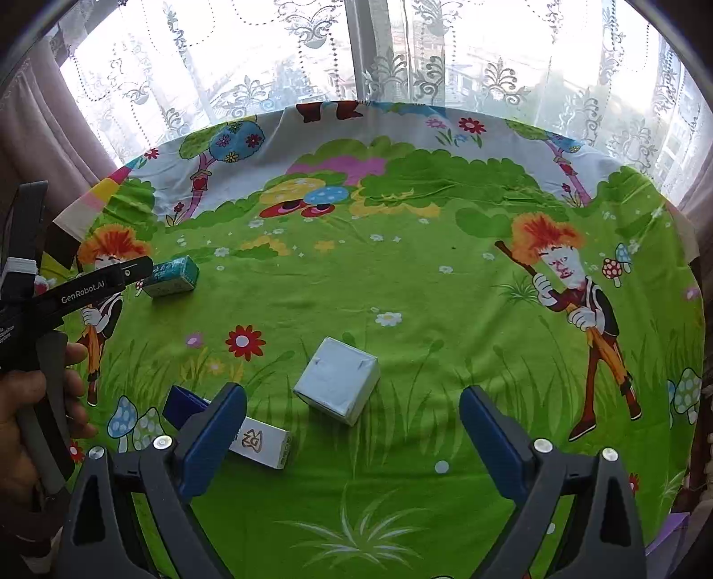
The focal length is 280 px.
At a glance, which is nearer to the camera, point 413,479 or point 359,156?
point 413,479

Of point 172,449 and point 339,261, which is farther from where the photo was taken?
point 339,261

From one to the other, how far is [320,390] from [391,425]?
0.061 meters

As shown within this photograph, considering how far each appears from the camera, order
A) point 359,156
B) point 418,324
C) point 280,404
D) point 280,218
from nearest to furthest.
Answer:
point 280,404 → point 418,324 → point 280,218 → point 359,156

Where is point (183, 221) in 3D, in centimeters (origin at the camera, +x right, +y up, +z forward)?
(-25.5, 13.3, 34.7)

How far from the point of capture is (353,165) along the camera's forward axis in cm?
34.8

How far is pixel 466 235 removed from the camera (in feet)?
0.878

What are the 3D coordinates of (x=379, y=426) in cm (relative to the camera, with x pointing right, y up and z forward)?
(2.1, -8.5, 18.5)

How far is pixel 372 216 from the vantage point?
0.962 ft

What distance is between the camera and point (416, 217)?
0.937 ft

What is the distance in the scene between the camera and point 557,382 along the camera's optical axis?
179mm

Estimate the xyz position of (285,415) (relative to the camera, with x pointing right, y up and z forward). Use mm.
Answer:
(-50, -82, 195)

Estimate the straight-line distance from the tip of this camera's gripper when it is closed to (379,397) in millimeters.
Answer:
75

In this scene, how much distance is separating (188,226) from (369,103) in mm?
338

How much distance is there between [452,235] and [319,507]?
0.277m

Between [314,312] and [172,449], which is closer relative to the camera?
[172,449]

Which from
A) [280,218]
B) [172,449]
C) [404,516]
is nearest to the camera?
[172,449]

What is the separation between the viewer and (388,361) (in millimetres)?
209

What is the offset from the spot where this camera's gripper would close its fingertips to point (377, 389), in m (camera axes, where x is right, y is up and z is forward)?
(0.018, -0.024, 0.070)

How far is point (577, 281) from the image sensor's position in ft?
0.735

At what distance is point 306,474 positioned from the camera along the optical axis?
0.561 feet

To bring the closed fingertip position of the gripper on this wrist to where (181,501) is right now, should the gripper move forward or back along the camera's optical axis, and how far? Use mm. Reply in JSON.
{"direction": "back", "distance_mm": 83}

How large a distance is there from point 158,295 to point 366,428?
27.2cm

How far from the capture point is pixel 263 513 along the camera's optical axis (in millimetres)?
156

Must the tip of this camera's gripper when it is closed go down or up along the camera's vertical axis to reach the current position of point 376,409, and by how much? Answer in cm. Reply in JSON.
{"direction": "down", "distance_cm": 3.8}

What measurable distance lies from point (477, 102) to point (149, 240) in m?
0.588

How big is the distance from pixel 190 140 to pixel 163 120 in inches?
4.93
